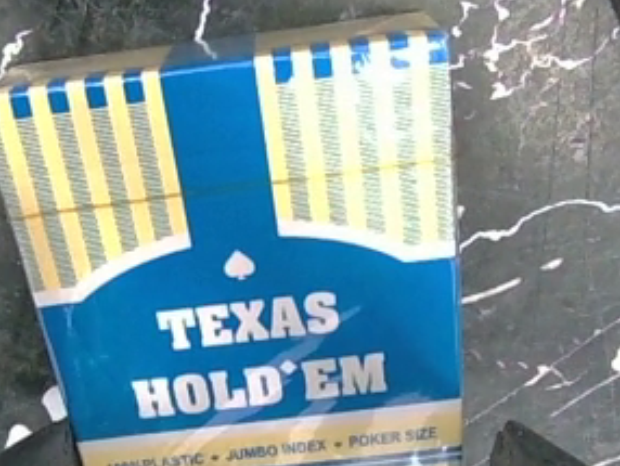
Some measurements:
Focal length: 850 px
Prompt: Determine the additional camera distance of point (211, 454) over point (144, 98). (in centimeters)
Response: 2.2

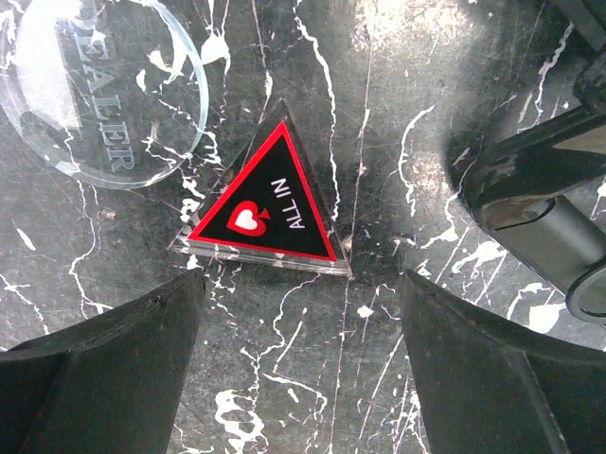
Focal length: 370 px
Prompt: Determine the additional camera distance of point (177, 190) over point (53, 409). (in centimeters)
Response: 7.6

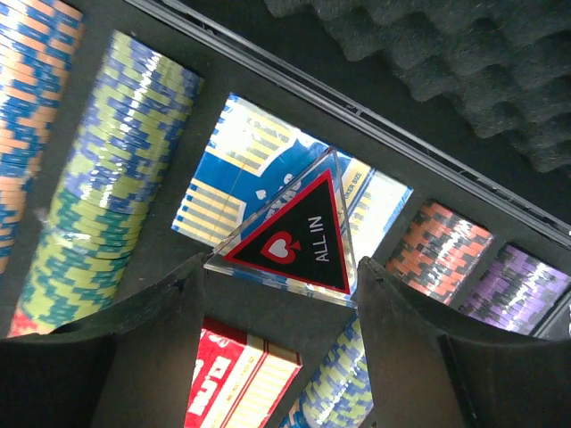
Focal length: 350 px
Prompt: Determine the additional camera distance of point (140, 335) over point (25, 374). (in centimeters)
Response: 3.0

